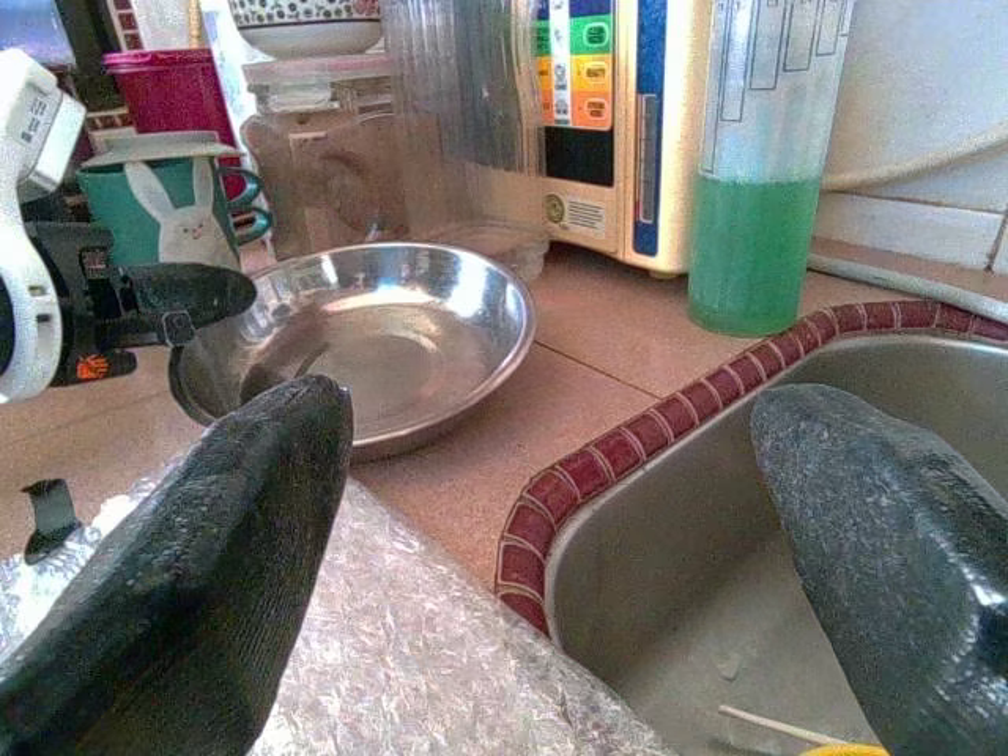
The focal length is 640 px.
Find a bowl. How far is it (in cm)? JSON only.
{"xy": [380, 323], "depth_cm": 36.9}
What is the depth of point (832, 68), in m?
0.286
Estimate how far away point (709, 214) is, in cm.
33.0
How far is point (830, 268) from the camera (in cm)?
41.1
